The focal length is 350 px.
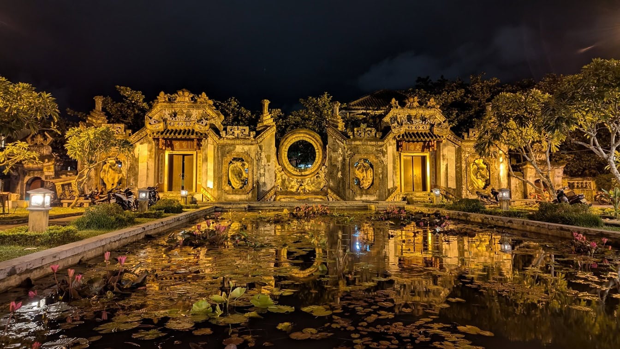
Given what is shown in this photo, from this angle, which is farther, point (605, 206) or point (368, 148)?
point (368, 148)

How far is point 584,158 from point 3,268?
96.0 feet

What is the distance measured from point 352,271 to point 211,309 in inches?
89.3

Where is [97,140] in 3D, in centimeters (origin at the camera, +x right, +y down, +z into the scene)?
(-824, -133, 1351)

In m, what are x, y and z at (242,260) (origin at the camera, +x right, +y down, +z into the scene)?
(-1.05, 1.34, 5.46)

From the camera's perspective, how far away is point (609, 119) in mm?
10383

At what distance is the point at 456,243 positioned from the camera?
24.3 feet

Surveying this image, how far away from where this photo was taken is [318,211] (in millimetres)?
14219

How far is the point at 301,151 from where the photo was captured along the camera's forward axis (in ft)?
93.5

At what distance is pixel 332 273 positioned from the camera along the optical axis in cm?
463

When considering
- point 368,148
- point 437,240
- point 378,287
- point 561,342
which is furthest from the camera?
point 368,148

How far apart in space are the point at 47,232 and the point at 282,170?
16304mm

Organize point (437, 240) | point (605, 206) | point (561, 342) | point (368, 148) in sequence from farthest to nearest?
1. point (368, 148)
2. point (605, 206)
3. point (437, 240)
4. point (561, 342)

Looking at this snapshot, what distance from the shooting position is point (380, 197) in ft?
73.3

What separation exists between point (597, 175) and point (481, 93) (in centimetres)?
918

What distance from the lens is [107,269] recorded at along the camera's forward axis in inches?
171

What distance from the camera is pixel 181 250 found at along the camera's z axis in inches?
251

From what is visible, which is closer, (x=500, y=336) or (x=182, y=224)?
(x=500, y=336)

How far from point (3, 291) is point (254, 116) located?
25830mm

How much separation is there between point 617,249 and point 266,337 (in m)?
7.12

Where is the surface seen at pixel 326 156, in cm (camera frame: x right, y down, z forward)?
(105, -114, 2234)

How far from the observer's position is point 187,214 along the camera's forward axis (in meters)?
11.9

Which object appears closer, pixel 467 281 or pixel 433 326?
pixel 433 326
